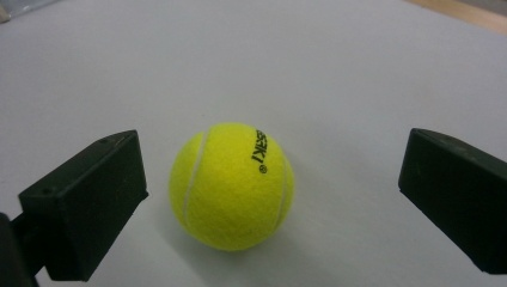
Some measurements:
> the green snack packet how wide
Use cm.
I don't see the green snack packet anywhere in the frame.
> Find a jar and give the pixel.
This photo doesn't show any jar.
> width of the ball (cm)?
Approximately 6.1 cm.
